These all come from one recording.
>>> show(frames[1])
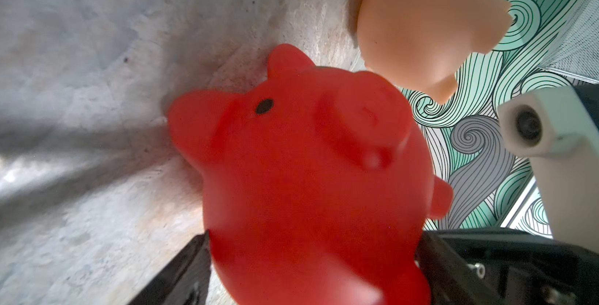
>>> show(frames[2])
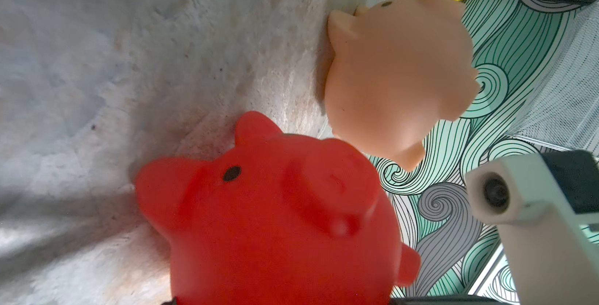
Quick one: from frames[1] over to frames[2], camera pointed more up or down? Up.
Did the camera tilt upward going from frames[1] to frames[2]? Yes.
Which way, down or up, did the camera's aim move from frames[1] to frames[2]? Up.
